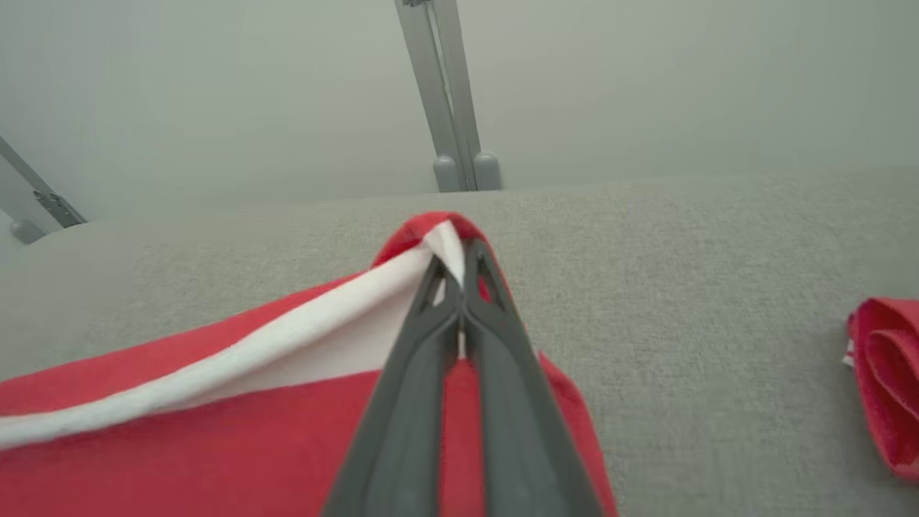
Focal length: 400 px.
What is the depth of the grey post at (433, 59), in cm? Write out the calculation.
Physical size ≈ 7.6 cm
Edges: (412, 65), (464, 53)
Size in pixels = √((464 - 412)² + (65 - 53)²) = 53 px
Distance = focal length × physical size / size in pixels = 400 × 7.6 / 53 = 57.4 cm
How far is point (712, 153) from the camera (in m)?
0.568
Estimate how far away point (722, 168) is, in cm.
57.6
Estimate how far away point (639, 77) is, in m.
0.520
